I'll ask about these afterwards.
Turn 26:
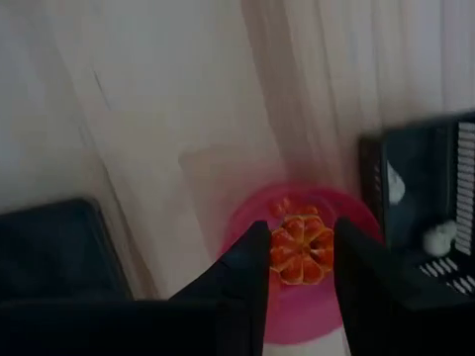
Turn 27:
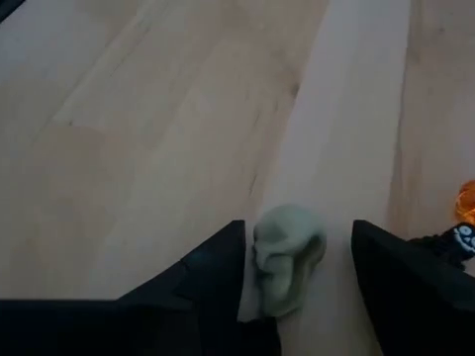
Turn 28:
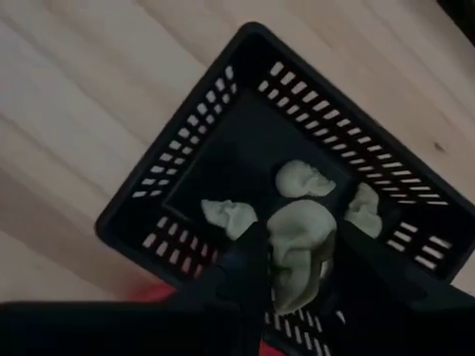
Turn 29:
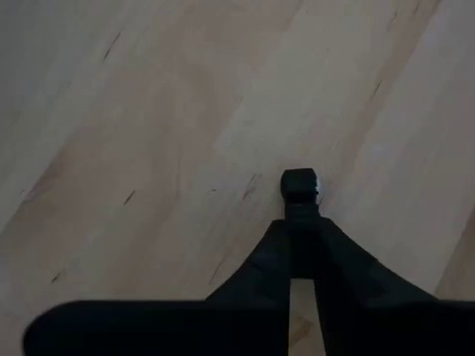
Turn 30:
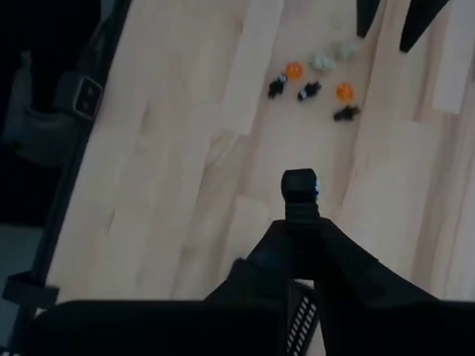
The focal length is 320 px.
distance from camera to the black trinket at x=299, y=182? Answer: Close to 10.4 centimetres.
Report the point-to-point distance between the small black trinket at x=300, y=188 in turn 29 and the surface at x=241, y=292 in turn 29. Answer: About 4.9 centimetres.
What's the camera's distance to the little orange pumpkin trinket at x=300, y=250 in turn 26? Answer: Roughly 9.8 centimetres from the viewpoint.
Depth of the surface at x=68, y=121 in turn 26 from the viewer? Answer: About 20.4 centimetres.
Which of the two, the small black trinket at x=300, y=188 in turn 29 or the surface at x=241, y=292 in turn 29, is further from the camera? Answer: Farther: the small black trinket at x=300, y=188 in turn 29
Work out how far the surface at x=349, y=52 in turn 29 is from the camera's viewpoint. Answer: Its depth is about 11.4 centimetres.
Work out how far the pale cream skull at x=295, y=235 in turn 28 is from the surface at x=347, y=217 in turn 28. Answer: It comes to 10.1 centimetres.
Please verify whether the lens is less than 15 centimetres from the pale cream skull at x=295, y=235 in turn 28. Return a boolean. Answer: True
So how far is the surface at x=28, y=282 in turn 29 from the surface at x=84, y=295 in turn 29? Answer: 1.8 centimetres
